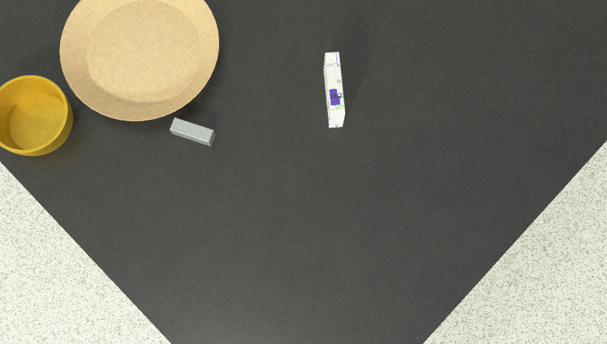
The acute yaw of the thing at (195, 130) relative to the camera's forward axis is 71 deg.
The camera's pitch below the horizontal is 77 deg.
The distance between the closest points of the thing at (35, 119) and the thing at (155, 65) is 0.013 m.
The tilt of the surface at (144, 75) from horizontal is 0 deg.
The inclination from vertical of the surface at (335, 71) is 90 deg.
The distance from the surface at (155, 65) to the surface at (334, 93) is 0.303 m.
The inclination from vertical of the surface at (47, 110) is 90 deg.
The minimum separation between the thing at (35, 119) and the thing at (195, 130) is 0.152 m.
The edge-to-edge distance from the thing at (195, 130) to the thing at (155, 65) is 0.009 m.
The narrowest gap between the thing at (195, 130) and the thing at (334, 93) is 0.180 m.
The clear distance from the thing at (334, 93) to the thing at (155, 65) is 0.169 m.
